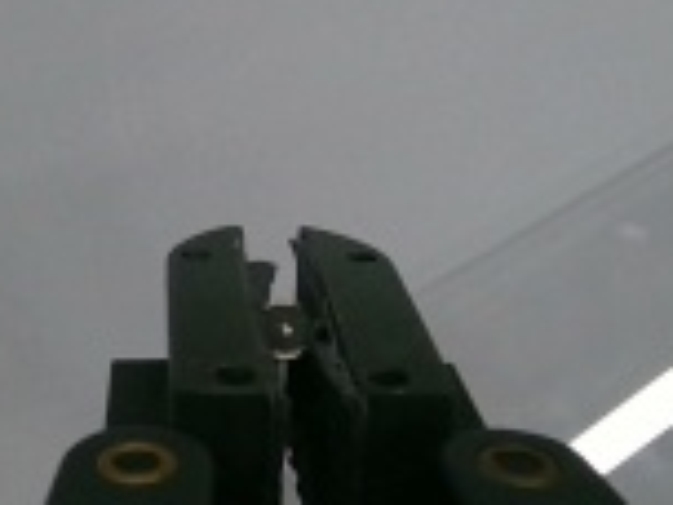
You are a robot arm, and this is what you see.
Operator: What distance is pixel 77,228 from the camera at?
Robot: Approximately 159mm.
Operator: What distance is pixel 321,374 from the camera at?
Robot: Approximately 90mm.
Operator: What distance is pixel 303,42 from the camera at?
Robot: Approximately 183mm.
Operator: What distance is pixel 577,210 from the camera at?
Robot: Approximately 181mm.
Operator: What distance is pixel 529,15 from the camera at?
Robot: Approximately 196mm.
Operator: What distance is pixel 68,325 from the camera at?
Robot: Approximately 152mm.
